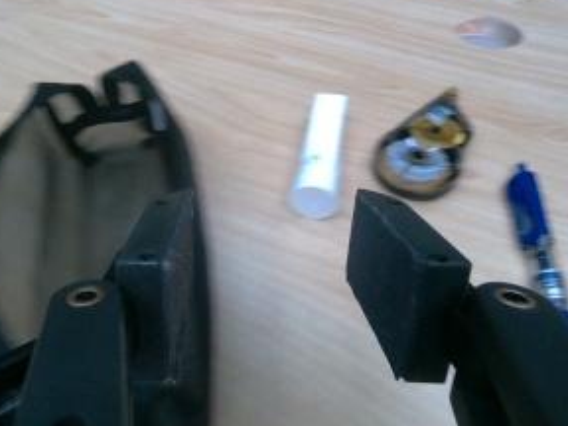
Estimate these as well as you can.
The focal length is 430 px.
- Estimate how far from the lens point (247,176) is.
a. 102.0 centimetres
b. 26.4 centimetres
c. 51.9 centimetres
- b. 26.4 centimetres
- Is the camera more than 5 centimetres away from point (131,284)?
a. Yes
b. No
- a. Yes
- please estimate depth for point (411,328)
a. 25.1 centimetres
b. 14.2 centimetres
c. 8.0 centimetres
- c. 8.0 centimetres
